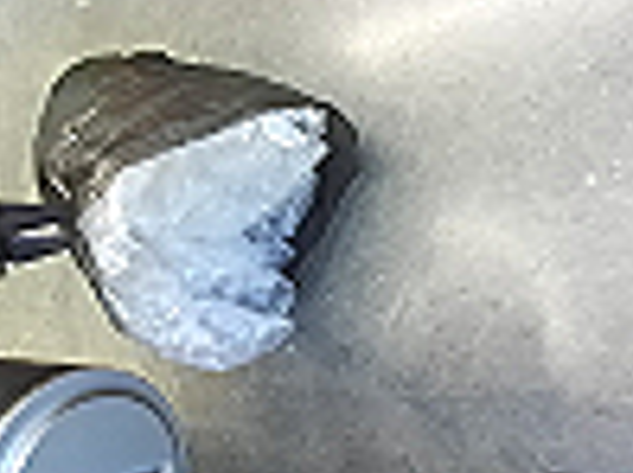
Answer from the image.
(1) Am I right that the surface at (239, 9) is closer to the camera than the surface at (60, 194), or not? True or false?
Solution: False
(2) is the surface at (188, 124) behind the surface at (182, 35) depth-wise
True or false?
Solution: False
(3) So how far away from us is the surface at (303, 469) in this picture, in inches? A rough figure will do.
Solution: Around 24in
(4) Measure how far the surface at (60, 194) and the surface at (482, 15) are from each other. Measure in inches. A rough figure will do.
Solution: Around 16in
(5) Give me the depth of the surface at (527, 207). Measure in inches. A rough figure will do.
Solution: Around 19in
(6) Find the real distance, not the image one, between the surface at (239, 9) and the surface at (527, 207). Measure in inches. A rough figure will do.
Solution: Around 17in
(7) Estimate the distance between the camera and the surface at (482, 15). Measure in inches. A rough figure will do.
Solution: Around 21in
